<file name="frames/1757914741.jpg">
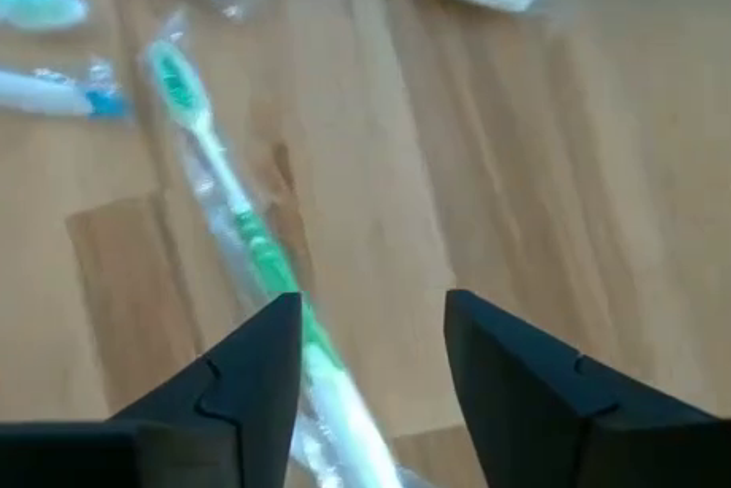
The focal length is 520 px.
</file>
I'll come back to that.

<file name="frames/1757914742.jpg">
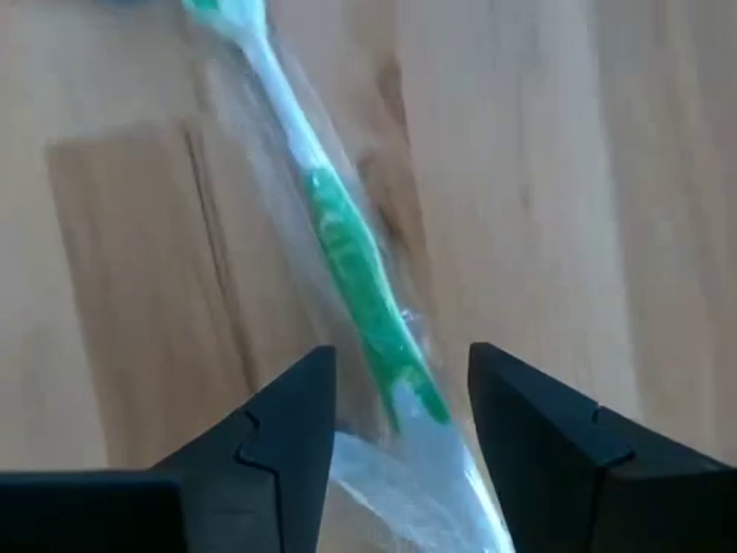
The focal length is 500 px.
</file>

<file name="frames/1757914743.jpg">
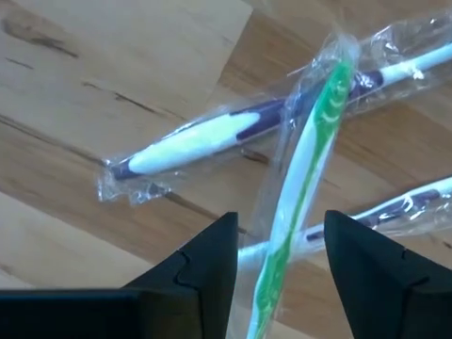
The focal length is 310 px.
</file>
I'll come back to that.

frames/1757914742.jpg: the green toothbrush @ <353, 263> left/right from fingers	left by 0.5in
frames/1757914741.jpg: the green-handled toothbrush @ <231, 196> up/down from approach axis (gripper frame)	up by 0.1in
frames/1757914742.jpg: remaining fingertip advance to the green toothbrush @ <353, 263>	0.4in
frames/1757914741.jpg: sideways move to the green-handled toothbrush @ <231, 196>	left by 1.8in
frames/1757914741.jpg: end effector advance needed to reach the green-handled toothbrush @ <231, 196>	2.7in
